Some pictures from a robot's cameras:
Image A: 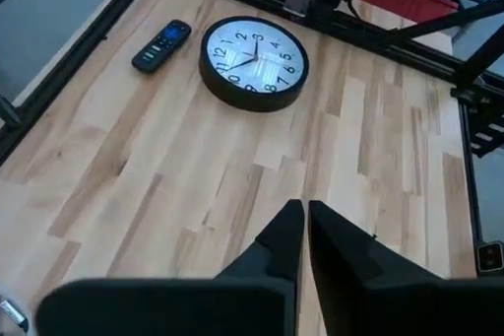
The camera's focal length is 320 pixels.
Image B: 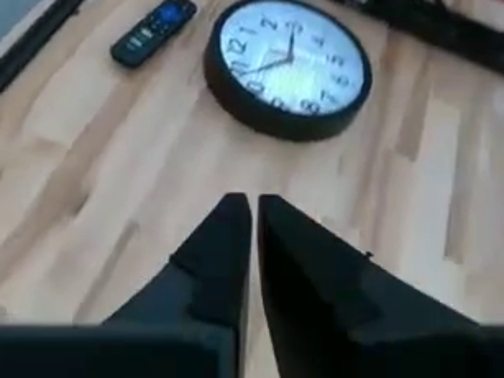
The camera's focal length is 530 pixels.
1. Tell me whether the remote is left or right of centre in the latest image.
left
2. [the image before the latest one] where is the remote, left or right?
left
